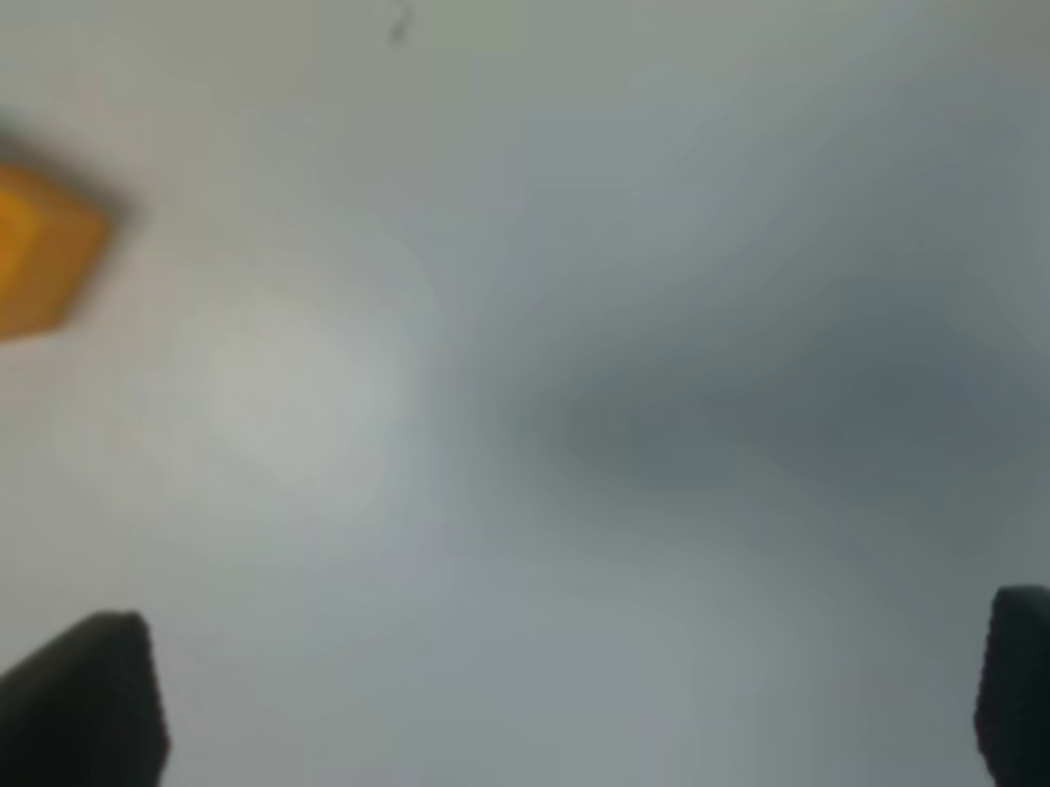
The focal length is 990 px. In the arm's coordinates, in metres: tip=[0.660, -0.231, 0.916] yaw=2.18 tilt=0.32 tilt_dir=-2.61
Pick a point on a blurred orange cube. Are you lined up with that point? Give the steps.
Blurred orange cube: pixel (41, 246)
Spot straight below the gripper: (521, 466)
Error right in the picture ≈ -0.123 m
Error up in the picture ≈ 0.060 m
Picture right, in the arm's axes = (cos(yaw), sin(yaw)) = (cos(2.18), sin(2.18)) = (-0.572, 0.820)
Picture up, in the arm's axes = (-sin(yaw), cos(yaw)) = (-0.820, -0.572)
Move = error right × picture right + error up × picture up = -0.123 × (-0.572, 0.820) + 0.060 × (-0.820, -0.572) = (0.021, -0.135) m
Goal = tip + move = (0.660, -0.231) + (0.021, -0.135) = (0.681, -0.366) m
Length of the move = √(0.021² + (-0.135)²) = 0.137 m
Lined up (within 0.02 m)? 0.137 ≥ 0.02, so no
